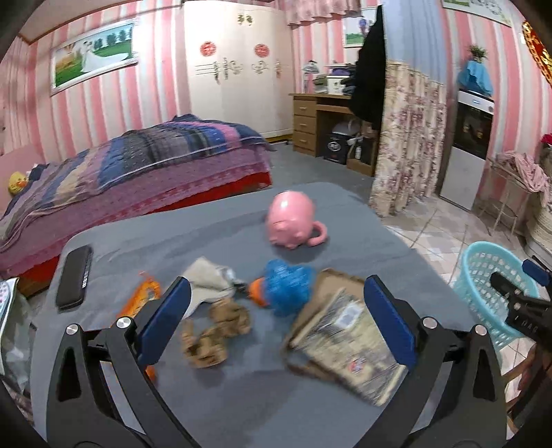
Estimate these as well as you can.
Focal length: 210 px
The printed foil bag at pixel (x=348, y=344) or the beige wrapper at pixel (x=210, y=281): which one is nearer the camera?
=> printed foil bag
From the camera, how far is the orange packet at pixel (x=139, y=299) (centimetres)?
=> 24.5
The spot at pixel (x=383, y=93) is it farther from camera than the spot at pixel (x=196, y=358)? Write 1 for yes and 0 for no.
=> 1
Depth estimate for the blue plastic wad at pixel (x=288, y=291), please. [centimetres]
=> 21.5
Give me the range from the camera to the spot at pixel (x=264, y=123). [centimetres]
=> 274.8
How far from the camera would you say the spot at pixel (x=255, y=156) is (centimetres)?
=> 127.1
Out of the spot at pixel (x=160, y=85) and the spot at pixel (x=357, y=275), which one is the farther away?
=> spot at pixel (x=160, y=85)
